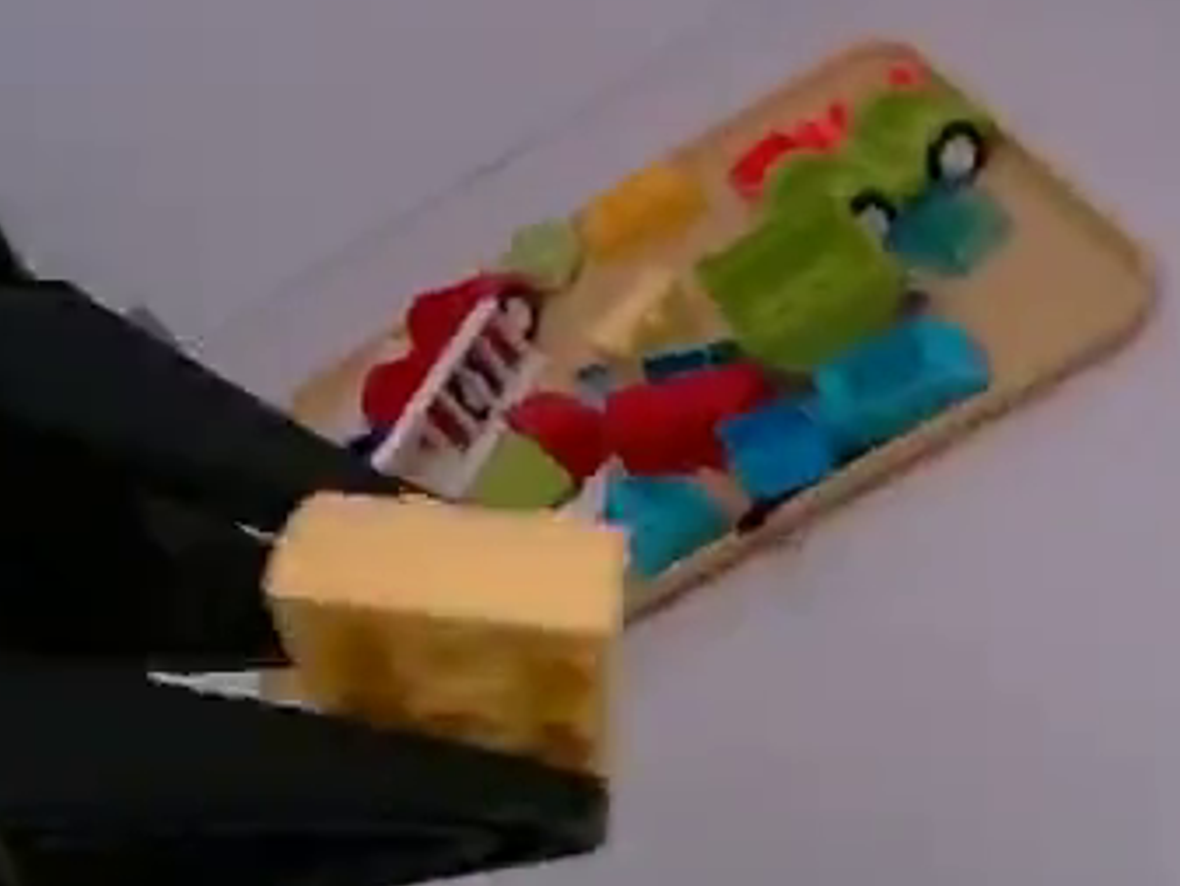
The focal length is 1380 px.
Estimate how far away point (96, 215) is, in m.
0.799
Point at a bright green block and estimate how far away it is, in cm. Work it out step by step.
Pixel: (810, 285)
Edge pixels: (737, 331), (873, 240)
Size in the image = sqrt((873 - 737)**2 + (331 - 240)**2) = 164 px
True size ~ 6.2 cm
Depth = focal length * true size / size in the image = 1380 * 6.2 / 164 = 52.2 cm
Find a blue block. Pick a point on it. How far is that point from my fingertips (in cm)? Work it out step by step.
Where the fingertips would meet: pixel (609, 884), depth ~ 9.5 cm
Blue block: pixel (919, 365), depth ~ 48.1 cm
Forward = object depth - fingertip depth = 48.1 - 9.5 = 38.6 cm
Right of the fingertips ~ 11.1 cm
Down from the fingertips ~ -4.0 cm
Straight-line distance = sqrt(forward**2 + right**2 + down**2) = sqrt(38.6**2 + 11.1**2 + (-4.0)**2) = 40.4 cm
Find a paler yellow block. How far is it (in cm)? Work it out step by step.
Pixel: (435, 618)
Edge pixels: (269, 606), (610, 649)
Size in the image = sqrt((610 - 269)**2 + (649 - 606)**2) = 344 px
True size ~ 3.3 cm
Depth = focal length * true size / size in the image = 1380 * 3.3 / 344 = 13.2 cm
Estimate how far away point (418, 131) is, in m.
0.806
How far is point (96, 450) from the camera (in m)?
0.158
